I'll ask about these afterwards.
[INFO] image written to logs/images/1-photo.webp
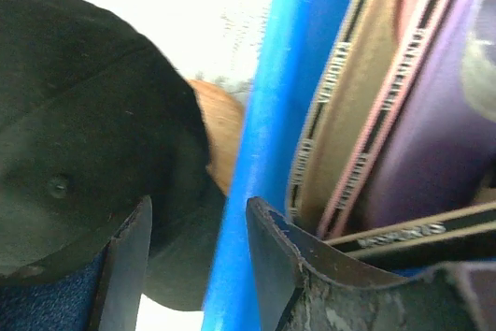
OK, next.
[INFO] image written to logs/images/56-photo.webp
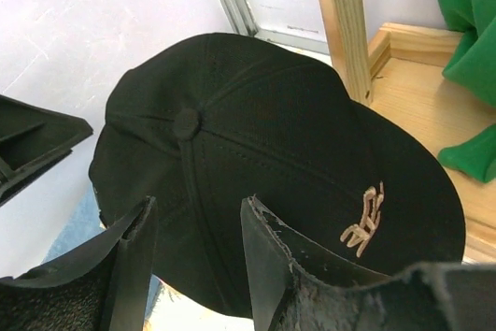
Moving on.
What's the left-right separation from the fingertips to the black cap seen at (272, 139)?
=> 3.5cm right
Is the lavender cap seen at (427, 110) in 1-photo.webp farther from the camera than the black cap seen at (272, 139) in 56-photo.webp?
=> nope
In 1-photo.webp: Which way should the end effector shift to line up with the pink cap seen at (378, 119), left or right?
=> right
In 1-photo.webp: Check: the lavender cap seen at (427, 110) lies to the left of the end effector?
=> nope
